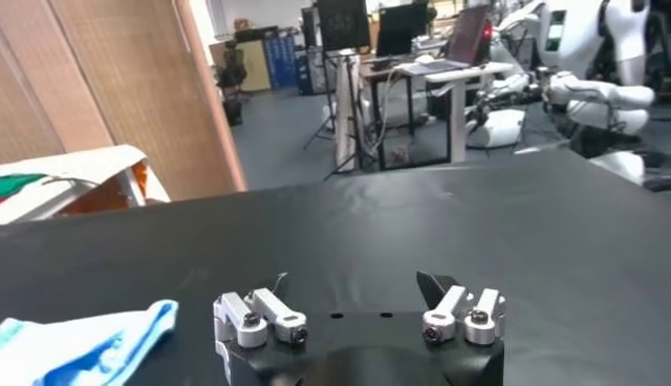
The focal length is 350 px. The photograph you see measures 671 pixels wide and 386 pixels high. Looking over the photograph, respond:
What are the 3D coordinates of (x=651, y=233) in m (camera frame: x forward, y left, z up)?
(0.378, -0.347, -0.037)

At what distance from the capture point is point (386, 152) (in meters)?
2.971

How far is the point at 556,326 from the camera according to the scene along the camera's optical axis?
0.964 ft

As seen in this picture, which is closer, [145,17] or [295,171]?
[145,17]

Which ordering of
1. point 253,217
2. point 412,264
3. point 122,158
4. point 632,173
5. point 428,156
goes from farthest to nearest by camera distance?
point 428,156 → point 632,173 → point 122,158 → point 253,217 → point 412,264

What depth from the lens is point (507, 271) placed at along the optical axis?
363 millimetres

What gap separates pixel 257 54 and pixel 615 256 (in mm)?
6375

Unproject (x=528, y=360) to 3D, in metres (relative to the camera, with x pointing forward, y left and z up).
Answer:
(0.270, -0.151, -0.127)

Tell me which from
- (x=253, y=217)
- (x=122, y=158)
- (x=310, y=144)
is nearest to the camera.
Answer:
(x=253, y=217)

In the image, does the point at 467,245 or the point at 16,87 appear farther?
the point at 16,87

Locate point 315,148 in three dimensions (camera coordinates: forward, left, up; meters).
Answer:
(3.465, 0.229, 0.510)

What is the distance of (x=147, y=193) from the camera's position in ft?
4.201

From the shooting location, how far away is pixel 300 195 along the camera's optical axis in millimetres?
602

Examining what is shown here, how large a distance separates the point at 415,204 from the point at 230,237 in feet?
0.921

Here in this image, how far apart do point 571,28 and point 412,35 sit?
66.52 inches

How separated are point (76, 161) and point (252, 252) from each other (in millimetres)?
948

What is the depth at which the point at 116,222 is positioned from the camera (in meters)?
0.620

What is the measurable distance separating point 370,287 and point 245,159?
3326mm

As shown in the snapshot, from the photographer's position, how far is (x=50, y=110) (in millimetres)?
1858

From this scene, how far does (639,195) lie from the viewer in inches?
17.57

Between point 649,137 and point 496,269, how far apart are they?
9.399 ft

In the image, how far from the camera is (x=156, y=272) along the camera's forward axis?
46.0 centimetres

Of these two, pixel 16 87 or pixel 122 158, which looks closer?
pixel 122 158
